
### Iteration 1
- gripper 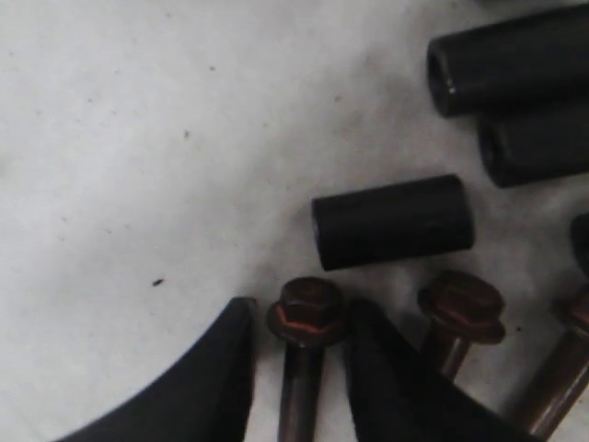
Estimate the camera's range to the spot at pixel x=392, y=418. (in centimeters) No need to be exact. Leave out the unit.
7
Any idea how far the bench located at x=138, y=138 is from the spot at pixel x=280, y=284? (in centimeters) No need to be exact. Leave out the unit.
5

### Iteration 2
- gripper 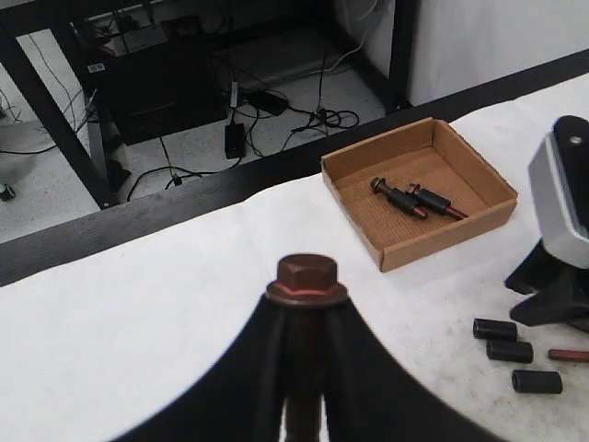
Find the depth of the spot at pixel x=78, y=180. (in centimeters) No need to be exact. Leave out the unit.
166
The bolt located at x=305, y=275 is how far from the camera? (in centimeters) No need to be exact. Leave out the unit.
11

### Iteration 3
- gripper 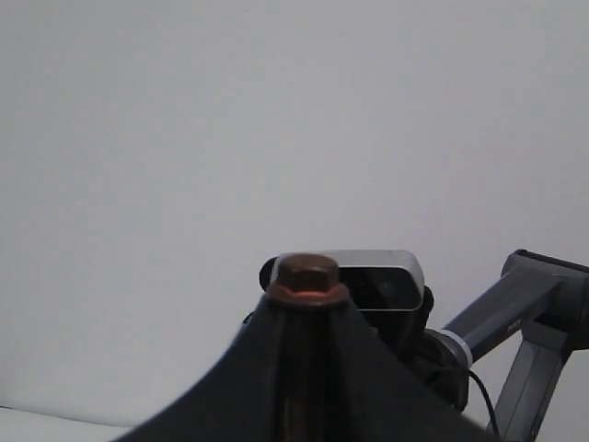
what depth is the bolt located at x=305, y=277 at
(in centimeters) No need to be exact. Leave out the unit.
10
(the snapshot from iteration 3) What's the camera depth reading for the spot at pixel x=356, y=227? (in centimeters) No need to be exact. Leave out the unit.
64

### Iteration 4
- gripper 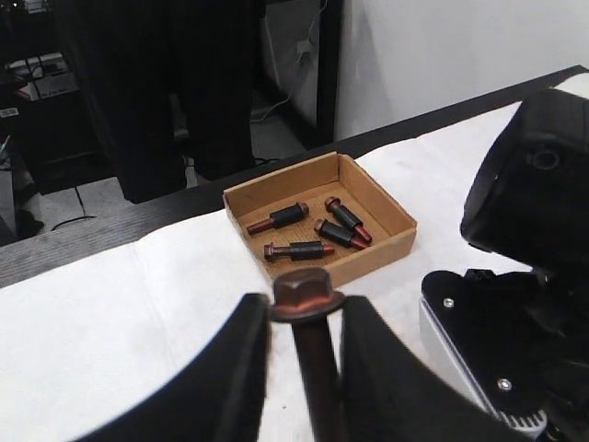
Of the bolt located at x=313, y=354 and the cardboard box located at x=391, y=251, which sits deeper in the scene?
cardboard box
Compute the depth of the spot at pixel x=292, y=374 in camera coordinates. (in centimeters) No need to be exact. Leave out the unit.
39
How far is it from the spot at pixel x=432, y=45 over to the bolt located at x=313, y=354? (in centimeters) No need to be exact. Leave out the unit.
108
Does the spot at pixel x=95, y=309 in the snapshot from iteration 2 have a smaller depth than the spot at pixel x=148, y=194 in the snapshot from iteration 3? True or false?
true

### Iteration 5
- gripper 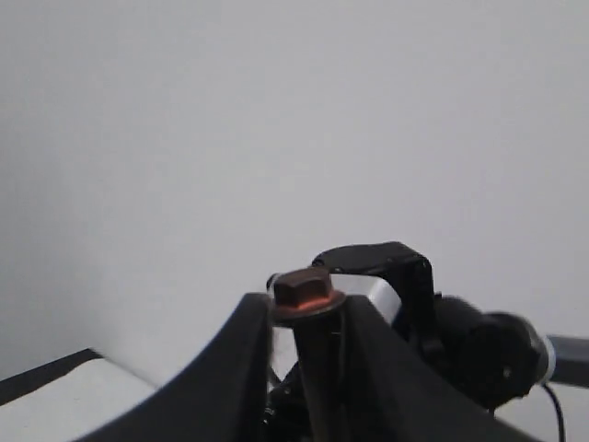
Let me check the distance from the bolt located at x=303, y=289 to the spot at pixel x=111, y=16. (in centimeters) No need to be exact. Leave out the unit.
76
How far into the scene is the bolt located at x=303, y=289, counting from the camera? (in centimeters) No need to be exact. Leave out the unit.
11
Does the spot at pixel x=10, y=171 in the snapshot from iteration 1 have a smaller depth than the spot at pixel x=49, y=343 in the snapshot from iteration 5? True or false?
true

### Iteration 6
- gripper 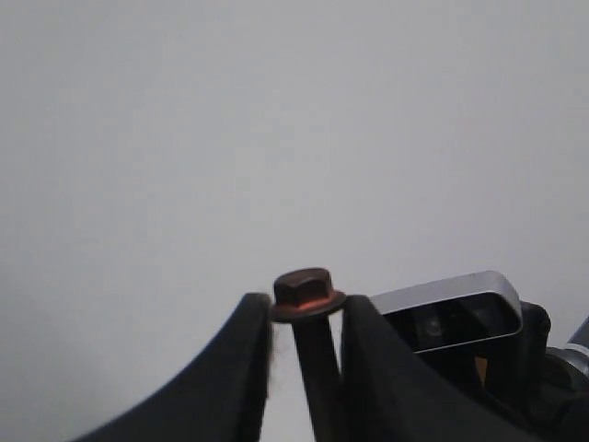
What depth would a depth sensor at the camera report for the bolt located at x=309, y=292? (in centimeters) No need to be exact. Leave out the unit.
11
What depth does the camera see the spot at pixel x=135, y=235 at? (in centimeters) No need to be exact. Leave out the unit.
70
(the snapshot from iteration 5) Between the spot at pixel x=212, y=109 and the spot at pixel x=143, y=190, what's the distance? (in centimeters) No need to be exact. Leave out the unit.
19
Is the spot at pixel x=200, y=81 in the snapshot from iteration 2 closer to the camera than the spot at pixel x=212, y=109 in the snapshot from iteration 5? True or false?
false
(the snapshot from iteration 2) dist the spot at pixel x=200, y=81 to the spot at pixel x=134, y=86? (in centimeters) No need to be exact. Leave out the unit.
23
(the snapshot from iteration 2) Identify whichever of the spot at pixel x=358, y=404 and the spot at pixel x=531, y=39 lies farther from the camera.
spot at pixel x=531, y=39
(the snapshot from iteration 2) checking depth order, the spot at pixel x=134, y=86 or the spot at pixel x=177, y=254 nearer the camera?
spot at pixel x=177, y=254
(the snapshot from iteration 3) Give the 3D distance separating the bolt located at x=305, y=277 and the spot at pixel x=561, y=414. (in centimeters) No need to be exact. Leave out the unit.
71
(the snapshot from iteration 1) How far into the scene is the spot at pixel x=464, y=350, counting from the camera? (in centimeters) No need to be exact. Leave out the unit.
10
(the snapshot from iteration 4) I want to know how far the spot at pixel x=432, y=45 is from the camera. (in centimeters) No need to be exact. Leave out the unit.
106
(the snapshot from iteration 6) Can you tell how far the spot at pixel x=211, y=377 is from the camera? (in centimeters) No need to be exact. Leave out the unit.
8
